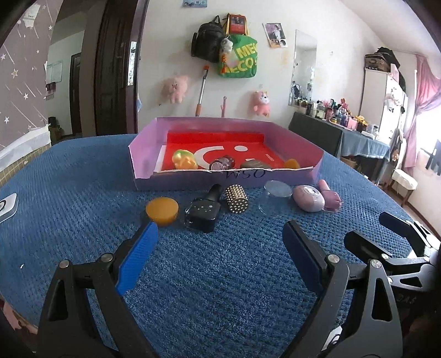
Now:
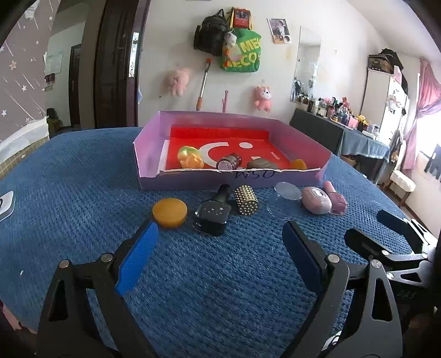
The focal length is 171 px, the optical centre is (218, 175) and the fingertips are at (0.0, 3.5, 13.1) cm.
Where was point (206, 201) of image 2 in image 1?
[197, 200]
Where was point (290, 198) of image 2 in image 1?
[280, 195]
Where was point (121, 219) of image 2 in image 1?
[117, 218]
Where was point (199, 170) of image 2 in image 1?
[191, 170]
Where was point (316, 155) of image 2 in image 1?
[310, 155]
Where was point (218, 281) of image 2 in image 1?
[205, 274]
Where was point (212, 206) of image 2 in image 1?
[202, 204]
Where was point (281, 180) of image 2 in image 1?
[271, 179]
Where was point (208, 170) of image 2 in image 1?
[199, 170]
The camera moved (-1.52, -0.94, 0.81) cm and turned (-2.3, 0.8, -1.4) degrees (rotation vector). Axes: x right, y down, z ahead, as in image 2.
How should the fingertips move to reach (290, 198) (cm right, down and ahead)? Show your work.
Same point in image 1: (280, 195)
Lens distortion: too large to triangulate
Depth by eye ≈ 19.0 cm
Right of the camera ≈ 8.6 cm
Down from the camera ≈ 2.7 cm
Offset = (right, down, depth) - fingertips = (8.6, 2.7, 19.0) - (0.0, 3.5, 13.1) = (8.6, -0.8, 5.9) cm
Between the fingers? no
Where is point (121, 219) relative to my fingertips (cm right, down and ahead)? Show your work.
Same point in image 1: (117, 218)
Lens distortion: too large to triangulate
Depth by eye ≈ 16.7 cm
Right of the camera ≈ -11.2 cm
Down from the camera ≈ 5.1 cm
Offset = (right, down, depth) - fingertips = (-11.2, 5.1, 16.7) - (0.0, 3.5, 13.1) = (-11.2, 1.6, 3.6) cm
Between the fingers? no
